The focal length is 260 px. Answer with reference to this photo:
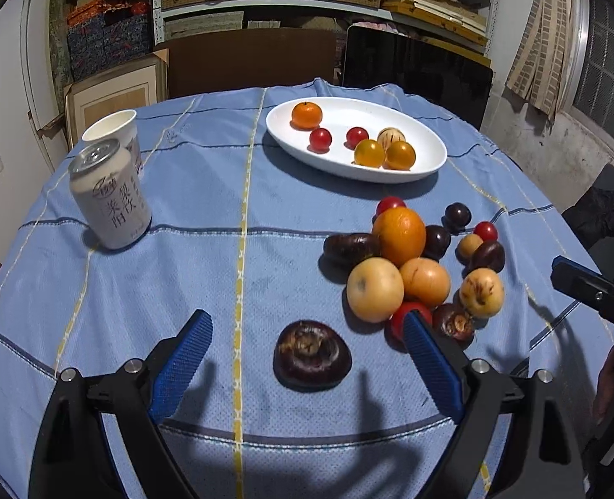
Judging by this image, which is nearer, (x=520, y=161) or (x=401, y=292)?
(x=401, y=292)

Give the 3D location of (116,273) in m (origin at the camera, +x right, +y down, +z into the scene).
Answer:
(-0.166, 0.022, 0.181)

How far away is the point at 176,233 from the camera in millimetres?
216

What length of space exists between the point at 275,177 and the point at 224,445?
10.13 inches

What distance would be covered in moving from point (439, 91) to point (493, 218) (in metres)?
1.30

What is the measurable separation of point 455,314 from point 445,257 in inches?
3.14

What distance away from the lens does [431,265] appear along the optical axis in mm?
166

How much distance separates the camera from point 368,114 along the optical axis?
0.40 m

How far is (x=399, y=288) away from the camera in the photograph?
0.518 ft

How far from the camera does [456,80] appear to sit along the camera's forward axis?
1.06 m

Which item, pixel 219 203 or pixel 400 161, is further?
pixel 400 161

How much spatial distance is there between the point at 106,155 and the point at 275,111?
0.828ft

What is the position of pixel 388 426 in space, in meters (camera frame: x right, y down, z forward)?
(0.051, 0.111, 0.128)

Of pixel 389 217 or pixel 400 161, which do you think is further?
pixel 400 161

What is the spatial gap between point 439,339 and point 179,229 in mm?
222

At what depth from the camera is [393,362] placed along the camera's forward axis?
0.16 m

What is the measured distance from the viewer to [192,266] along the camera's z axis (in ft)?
0.64

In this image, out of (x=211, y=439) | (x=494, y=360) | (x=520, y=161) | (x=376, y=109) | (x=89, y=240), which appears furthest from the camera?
(x=520, y=161)

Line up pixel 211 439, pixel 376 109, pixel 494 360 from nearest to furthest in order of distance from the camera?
pixel 211 439, pixel 494 360, pixel 376 109

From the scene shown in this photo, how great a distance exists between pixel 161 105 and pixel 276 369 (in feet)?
1.97

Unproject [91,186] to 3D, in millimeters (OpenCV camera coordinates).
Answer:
(-166, -48, 143)

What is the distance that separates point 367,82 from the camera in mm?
1062

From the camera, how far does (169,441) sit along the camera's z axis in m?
0.11
